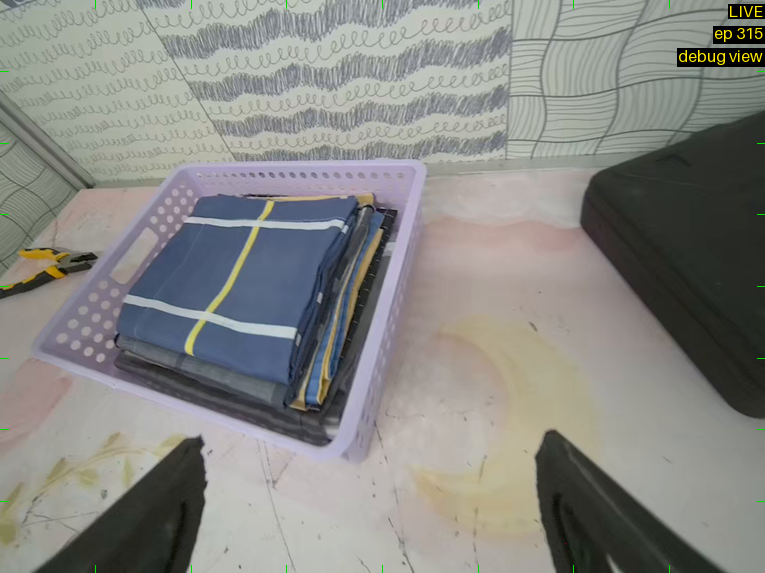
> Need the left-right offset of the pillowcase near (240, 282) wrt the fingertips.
left 12.7 centimeters
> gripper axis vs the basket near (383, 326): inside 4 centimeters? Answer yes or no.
no
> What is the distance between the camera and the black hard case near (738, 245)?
25.1 centimeters
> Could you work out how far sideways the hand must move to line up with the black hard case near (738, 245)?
right 26.4 centimeters
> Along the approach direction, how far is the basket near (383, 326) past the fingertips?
14.1 centimeters
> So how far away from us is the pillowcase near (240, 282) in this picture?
34.6 centimeters
